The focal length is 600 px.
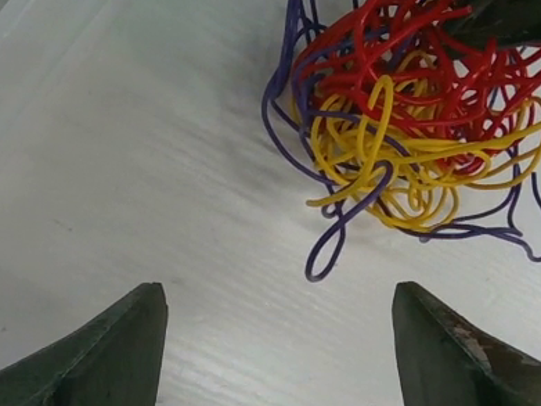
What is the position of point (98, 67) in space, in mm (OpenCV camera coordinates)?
(-59, -47, 208)

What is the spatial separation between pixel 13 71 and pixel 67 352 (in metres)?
0.096

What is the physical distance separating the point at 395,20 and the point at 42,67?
0.340ft

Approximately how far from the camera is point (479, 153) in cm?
19.2

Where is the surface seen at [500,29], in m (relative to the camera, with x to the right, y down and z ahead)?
(0.067, -0.050, 0.173)

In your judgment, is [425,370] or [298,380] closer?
[425,370]

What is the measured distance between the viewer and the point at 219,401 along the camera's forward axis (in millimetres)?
222

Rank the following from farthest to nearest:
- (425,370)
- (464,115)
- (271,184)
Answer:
1. (271,184)
2. (464,115)
3. (425,370)

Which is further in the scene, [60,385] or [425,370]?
[425,370]

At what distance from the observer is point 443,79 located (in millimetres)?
182

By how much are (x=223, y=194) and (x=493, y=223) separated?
0.401ft

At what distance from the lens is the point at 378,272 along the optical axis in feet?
0.797

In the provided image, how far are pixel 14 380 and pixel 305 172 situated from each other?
157 millimetres

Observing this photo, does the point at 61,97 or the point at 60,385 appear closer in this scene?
the point at 60,385

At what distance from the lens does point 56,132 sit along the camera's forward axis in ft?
0.670

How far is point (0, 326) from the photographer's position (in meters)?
0.198

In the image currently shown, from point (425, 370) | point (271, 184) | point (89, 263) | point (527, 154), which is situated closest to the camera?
point (425, 370)

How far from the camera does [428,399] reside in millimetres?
110

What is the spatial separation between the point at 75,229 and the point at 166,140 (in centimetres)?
4.4

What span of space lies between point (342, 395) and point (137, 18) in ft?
0.534

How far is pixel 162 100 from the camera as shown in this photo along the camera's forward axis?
21.5 centimetres

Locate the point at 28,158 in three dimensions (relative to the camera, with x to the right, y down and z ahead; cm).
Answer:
(-8.1, -1.5, 20.1)

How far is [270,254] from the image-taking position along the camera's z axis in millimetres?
228
